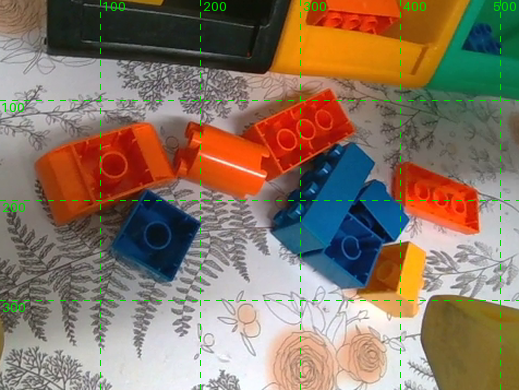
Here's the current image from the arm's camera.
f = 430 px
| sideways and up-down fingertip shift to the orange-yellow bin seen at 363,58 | 9.5 centimetres right, 1.6 centimetres up |
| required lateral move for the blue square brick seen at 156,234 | left |
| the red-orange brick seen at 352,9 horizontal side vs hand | right |
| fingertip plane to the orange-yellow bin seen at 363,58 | 19.1 centimetres |
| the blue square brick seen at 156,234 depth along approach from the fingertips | 9.5 centimetres |
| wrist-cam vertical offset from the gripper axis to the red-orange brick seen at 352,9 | 4.1 centimetres up |
